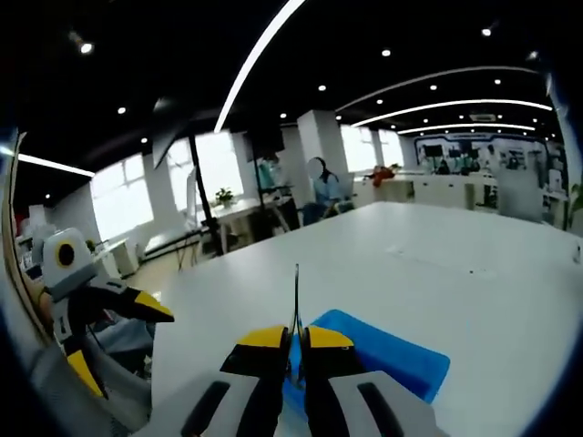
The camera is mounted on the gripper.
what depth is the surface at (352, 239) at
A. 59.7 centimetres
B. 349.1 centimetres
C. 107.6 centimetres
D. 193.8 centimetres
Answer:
A. 59.7 centimetres
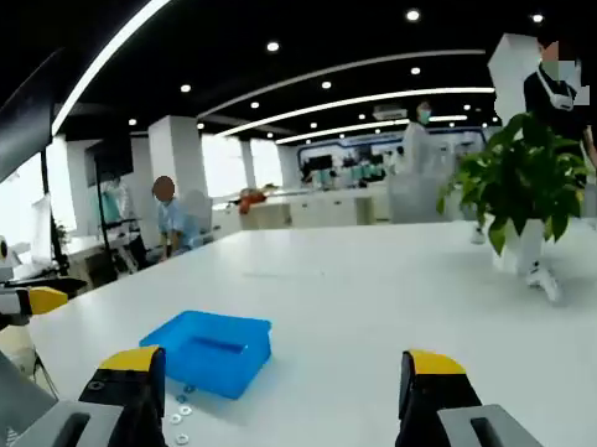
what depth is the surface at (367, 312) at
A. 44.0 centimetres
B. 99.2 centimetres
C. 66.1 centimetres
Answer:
A. 44.0 centimetres
